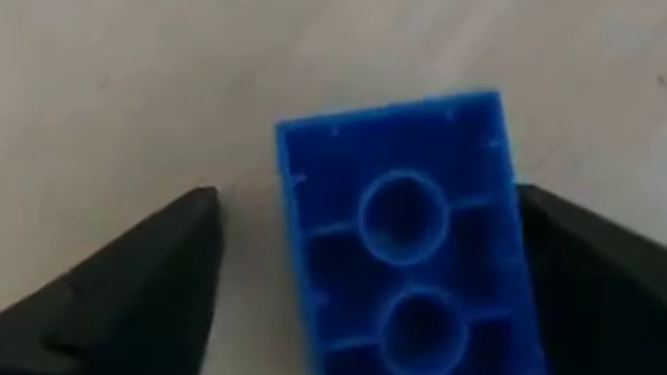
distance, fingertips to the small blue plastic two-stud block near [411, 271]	0.017 m
